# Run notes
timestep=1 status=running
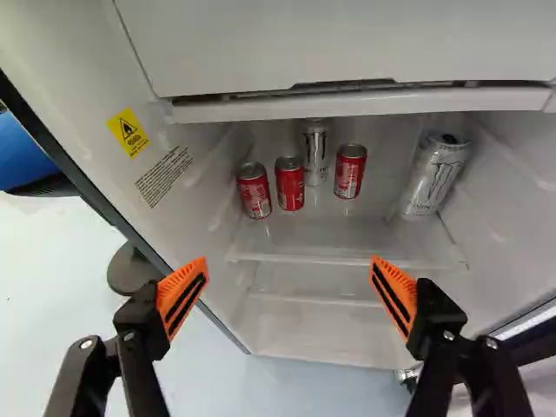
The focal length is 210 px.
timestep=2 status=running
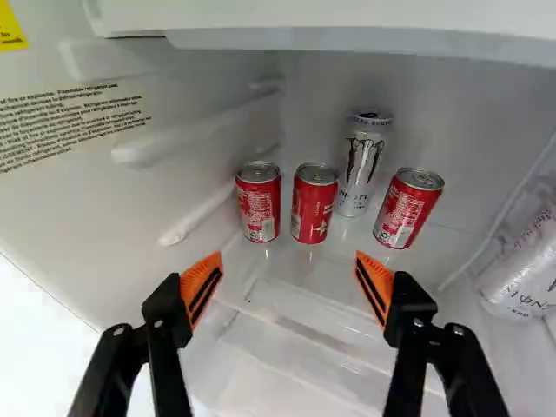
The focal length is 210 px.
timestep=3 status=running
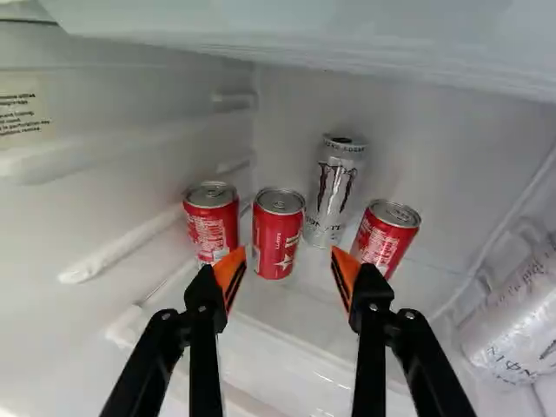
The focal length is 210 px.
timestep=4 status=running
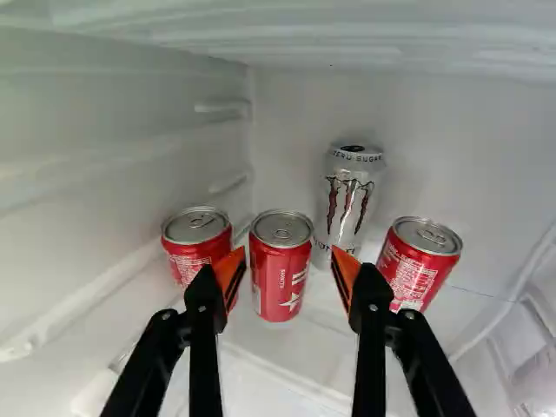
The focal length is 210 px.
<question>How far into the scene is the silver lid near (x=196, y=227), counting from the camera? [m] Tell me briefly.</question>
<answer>0.173 meters from the camera.</answer>
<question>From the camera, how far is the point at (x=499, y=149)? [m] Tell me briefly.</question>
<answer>0.203 meters, roughly.</answer>
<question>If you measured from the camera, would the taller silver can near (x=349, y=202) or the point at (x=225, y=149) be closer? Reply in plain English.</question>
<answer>The taller silver can near (x=349, y=202), by the look of it.</answer>
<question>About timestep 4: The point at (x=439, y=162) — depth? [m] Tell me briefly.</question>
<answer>Roughly 0.226 meters from the viewpoint.</answer>
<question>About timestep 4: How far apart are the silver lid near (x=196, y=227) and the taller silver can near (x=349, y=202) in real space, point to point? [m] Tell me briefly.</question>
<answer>0.145 meters</answer>
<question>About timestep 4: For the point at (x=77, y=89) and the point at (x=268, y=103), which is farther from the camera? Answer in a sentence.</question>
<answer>The point at (x=268, y=103) is the farther one.</answer>
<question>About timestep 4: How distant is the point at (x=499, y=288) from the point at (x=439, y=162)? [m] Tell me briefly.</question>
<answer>Somewhere around 0.187 meters.</answer>
